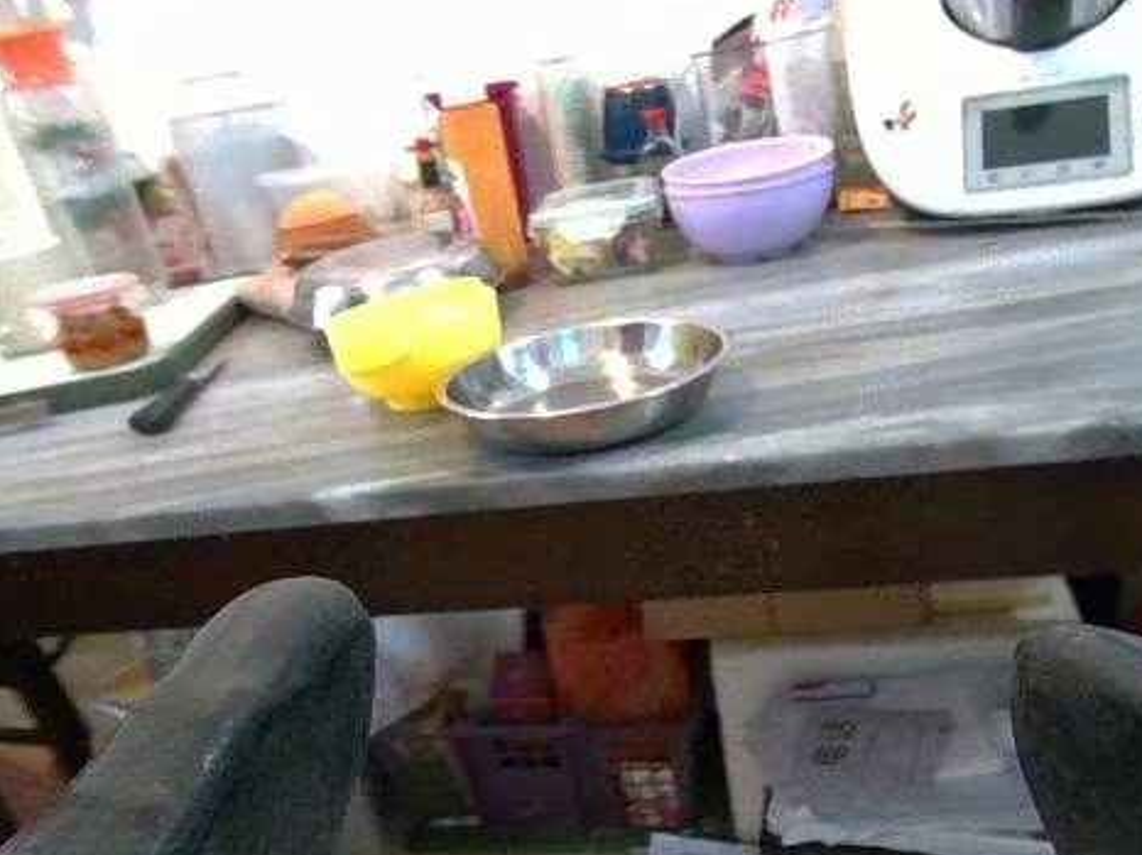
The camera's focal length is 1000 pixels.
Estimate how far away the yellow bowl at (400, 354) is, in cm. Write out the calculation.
Physical span: about 9.5 cm
Endpoints: (342, 372), (497, 326)
Apparent span = sqrt((497 - 342)^2 + (372 - 326)^2) = 162 px
Distance = focal length * physical span / apparent span = 1000 * 9.5 / 162 = 58.6 cm
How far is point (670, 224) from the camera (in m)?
0.856
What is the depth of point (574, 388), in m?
0.590
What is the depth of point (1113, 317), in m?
0.568
